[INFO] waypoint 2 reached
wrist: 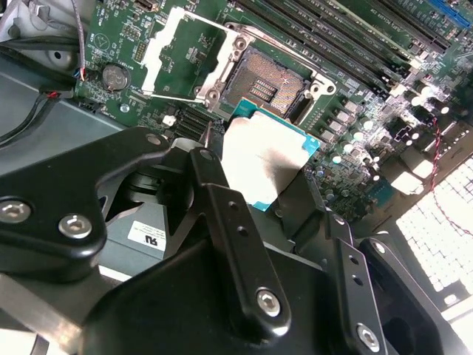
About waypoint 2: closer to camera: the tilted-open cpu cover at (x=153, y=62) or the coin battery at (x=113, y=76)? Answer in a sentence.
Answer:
The tilted-open cpu cover is nearer the lens.
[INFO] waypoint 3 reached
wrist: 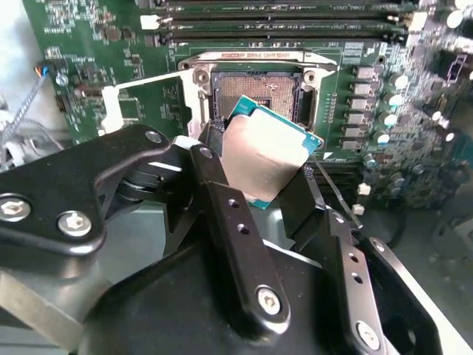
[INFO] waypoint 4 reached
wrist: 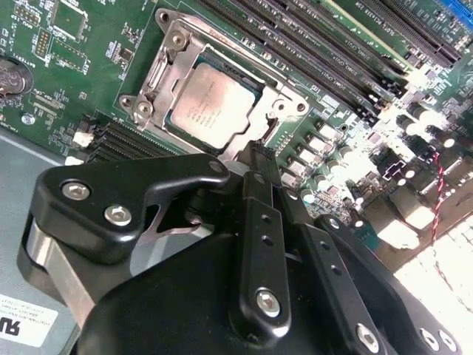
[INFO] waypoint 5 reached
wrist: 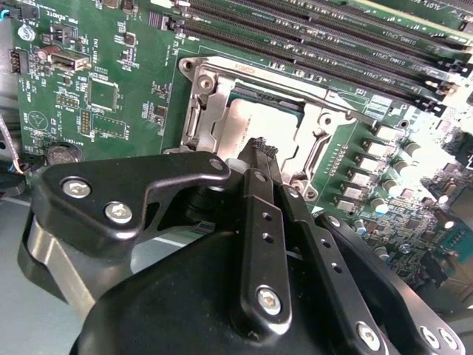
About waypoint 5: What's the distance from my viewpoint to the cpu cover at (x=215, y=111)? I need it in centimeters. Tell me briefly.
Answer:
Approximately 16.2 centimeters.
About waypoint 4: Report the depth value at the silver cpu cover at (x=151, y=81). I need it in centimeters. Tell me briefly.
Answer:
Close to 17.1 centimeters.
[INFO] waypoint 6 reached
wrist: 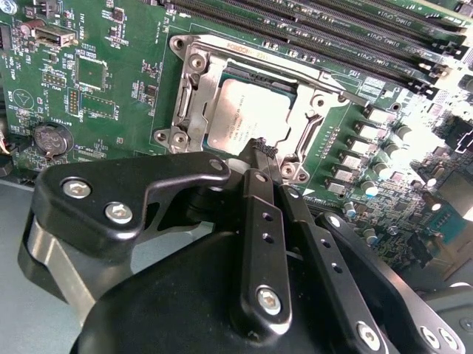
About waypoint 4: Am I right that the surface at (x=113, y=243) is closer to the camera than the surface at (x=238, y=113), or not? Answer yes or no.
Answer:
Yes
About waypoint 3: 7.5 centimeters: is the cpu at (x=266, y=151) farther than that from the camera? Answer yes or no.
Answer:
Yes
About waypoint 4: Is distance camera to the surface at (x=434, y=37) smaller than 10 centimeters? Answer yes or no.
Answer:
No
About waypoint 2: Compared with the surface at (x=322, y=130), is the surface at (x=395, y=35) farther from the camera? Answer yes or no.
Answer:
No
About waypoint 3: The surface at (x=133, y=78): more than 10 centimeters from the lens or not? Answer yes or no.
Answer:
Yes
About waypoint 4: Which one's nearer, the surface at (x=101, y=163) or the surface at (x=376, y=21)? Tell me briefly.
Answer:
The surface at (x=101, y=163), by the look of it.
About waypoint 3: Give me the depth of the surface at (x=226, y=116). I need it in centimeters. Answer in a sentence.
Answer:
The surface at (x=226, y=116) sits about 20.6 centimeters away.
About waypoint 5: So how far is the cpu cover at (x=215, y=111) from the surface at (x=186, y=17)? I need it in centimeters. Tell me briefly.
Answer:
approx 4.8 centimeters
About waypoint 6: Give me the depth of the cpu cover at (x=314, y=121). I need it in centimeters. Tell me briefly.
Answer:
About 16.8 centimeters from the camera.
